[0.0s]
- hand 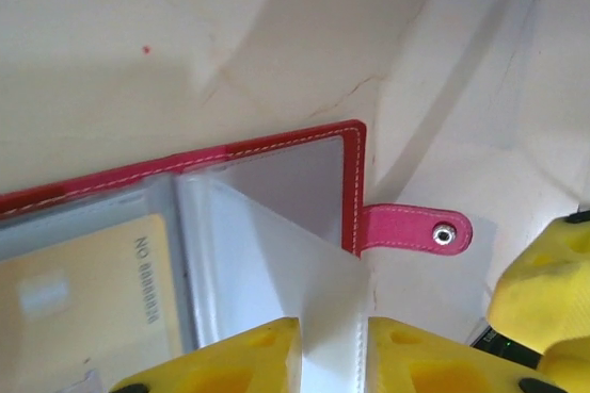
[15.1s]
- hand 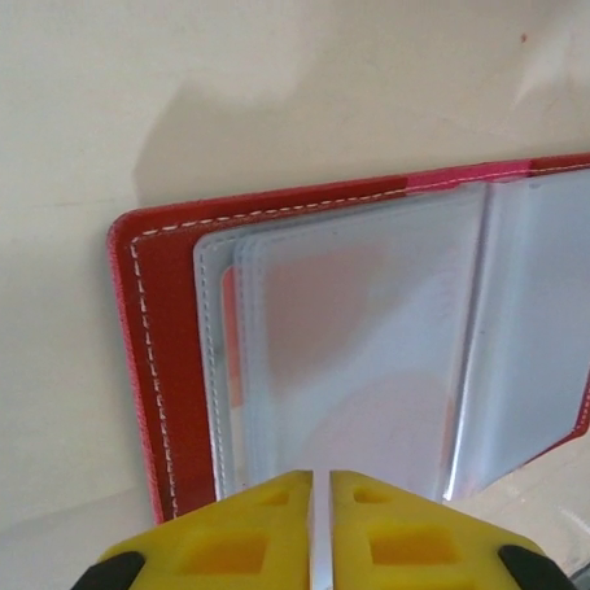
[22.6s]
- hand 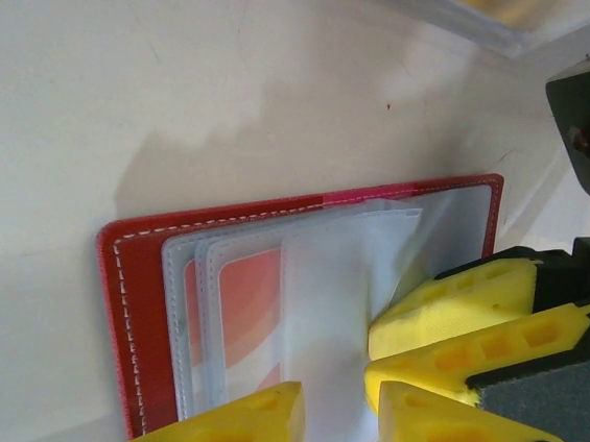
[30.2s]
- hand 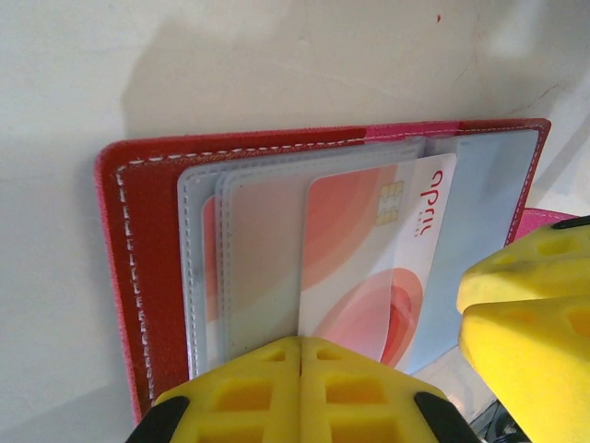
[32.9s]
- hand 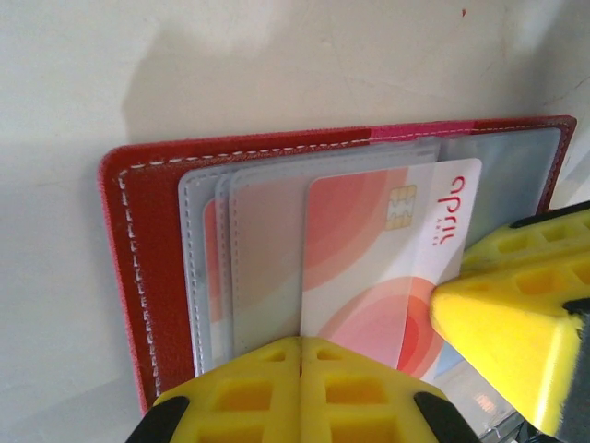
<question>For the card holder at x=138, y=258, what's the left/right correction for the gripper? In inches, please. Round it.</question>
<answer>Left 1 inch.</answer>
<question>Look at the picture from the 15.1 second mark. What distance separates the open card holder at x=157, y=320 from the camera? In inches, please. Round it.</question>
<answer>3 inches.</answer>
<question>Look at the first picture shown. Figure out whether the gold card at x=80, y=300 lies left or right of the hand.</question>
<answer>Left.</answer>
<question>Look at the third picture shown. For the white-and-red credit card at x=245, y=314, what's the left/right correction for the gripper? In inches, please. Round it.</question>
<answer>Left 1 inch.</answer>
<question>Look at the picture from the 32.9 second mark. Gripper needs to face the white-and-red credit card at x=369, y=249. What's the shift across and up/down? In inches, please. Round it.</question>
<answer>Right 1 inch; up 1 inch.</answer>
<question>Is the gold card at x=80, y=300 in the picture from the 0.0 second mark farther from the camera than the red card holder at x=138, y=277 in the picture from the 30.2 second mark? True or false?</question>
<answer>True.</answer>
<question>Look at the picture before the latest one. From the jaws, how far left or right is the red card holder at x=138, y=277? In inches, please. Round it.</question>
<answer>Left 1 inch.</answer>
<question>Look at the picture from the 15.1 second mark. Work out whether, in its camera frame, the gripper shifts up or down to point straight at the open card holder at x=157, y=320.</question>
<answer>Up.</answer>
